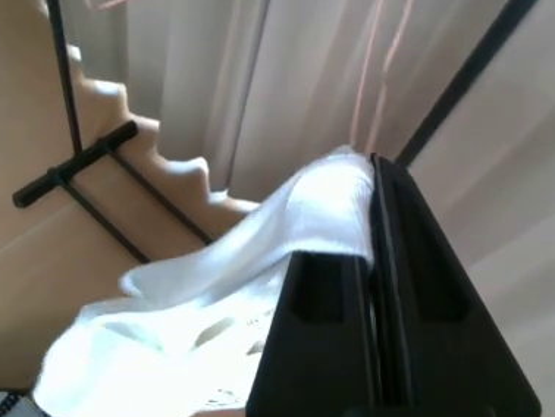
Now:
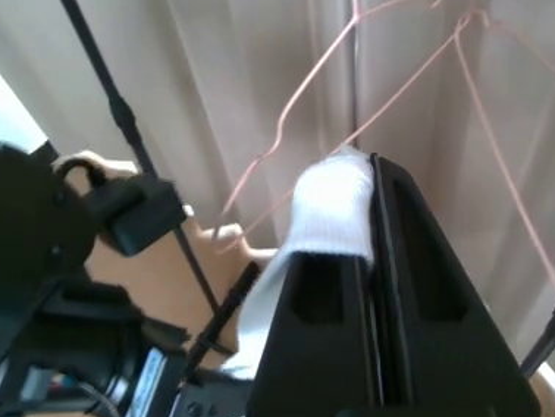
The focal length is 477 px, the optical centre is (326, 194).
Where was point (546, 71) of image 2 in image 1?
out of view
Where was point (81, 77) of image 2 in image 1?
out of view
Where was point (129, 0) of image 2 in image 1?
out of view
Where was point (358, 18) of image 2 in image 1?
out of view
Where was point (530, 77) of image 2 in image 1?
out of view
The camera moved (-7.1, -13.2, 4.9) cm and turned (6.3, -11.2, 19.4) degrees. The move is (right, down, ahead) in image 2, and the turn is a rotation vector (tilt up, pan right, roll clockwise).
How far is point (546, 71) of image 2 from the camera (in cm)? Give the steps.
Same point in image 1: out of view, so can't triangulate
Depth: about 61.6 cm
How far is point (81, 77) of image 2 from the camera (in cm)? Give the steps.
Same point in image 1: out of view, so can't triangulate
Depth: about 130.3 cm
